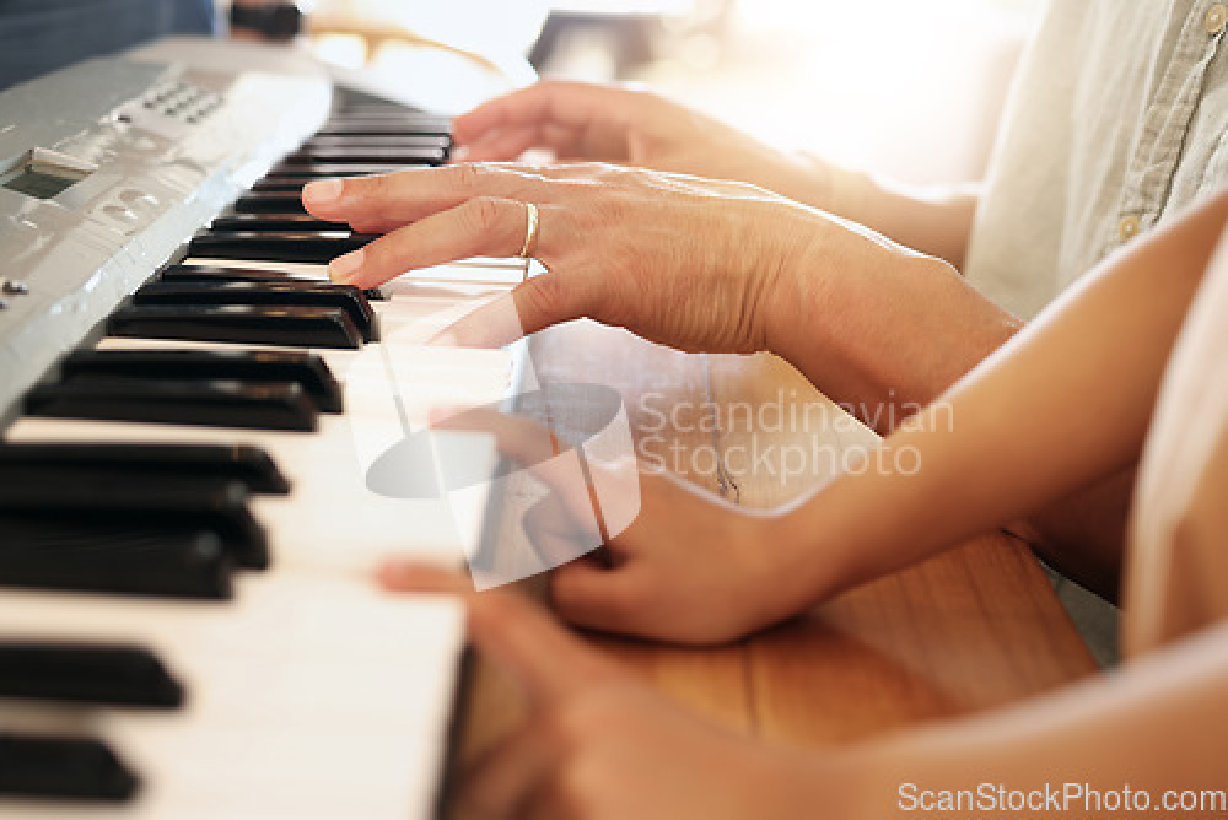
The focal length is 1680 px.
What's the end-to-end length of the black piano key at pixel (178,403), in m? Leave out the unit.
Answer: 0.085
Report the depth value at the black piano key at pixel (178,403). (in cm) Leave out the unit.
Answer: 49.3
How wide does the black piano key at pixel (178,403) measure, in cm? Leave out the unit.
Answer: 1.2
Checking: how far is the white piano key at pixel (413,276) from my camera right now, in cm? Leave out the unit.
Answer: 62.4
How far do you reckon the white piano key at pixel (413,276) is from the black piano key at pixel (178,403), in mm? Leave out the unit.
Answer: 149
